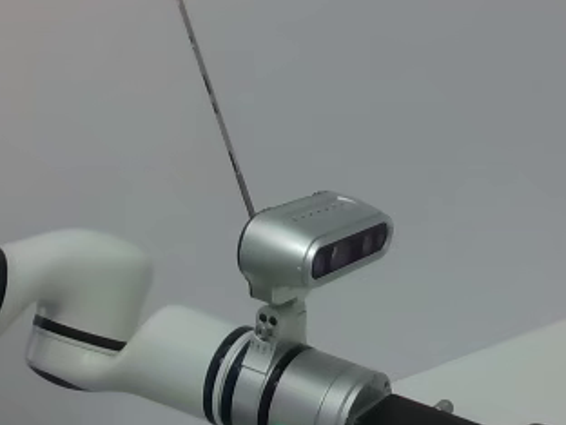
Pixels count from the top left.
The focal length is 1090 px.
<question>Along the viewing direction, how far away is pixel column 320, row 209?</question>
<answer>59.1 cm.</answer>
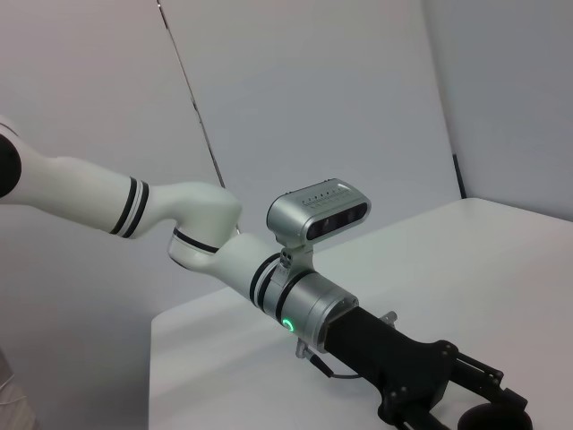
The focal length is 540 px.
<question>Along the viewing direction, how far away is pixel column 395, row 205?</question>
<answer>96.2 cm.</answer>
